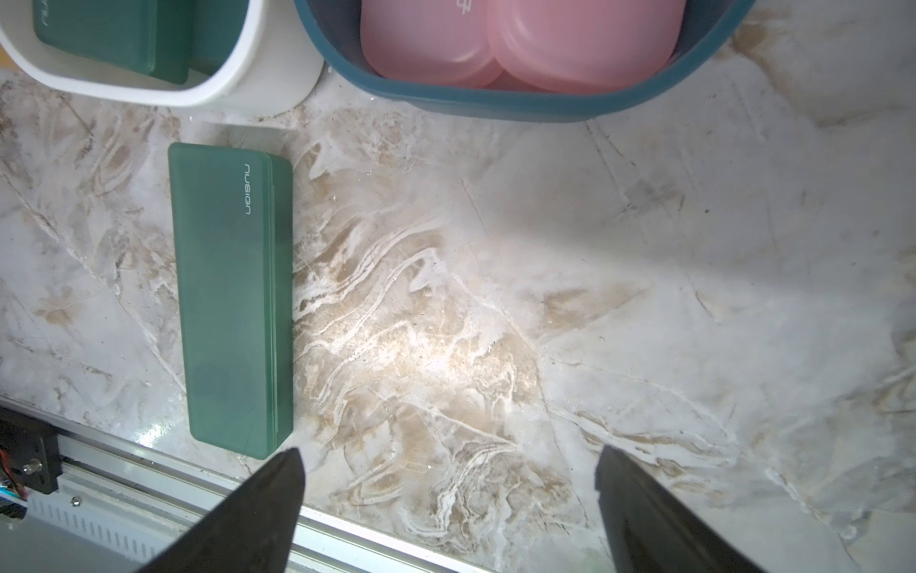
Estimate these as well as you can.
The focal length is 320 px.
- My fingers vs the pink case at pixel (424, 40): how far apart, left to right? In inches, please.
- 0.5 in left
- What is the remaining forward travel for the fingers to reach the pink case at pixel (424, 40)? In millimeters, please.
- about 107 mm
